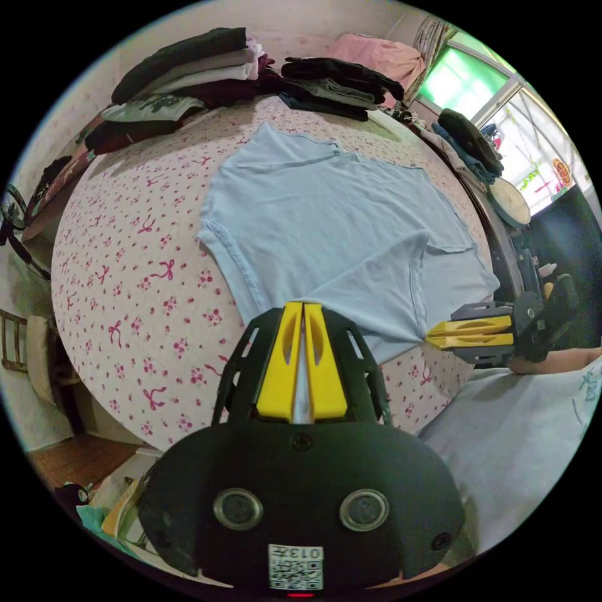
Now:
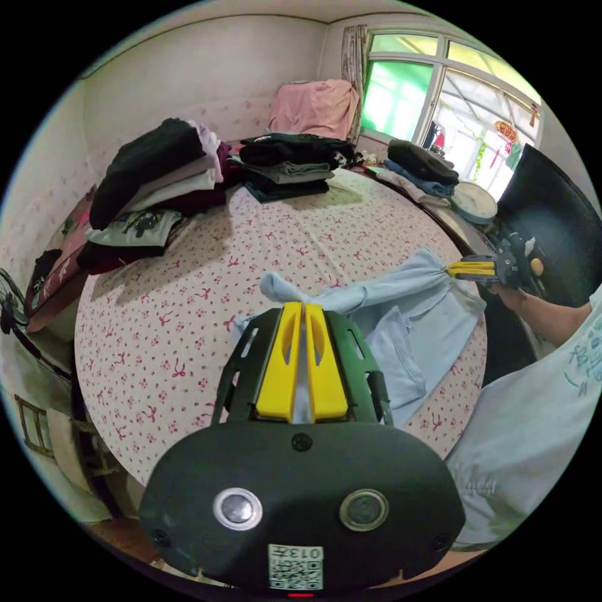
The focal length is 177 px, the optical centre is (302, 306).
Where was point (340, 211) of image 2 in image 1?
[374, 138]
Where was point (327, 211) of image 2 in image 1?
[360, 132]
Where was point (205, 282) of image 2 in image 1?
[207, 152]
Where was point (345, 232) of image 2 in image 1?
[374, 153]
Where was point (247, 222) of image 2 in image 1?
[271, 117]
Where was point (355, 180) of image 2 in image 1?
[398, 127]
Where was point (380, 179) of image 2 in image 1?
[424, 137]
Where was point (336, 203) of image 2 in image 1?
[372, 132]
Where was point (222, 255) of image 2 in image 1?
[234, 135]
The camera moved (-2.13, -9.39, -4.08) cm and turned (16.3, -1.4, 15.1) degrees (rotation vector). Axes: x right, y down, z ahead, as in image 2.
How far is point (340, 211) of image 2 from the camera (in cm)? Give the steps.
Same point in image 1: (374, 138)
Lens distortion: too large to triangulate
Depth by eye ≈ 46.6 cm
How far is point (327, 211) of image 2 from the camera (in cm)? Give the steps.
Same point in image 1: (360, 132)
Lens distortion: too large to triangulate
Depth by eye ≈ 46.0 cm
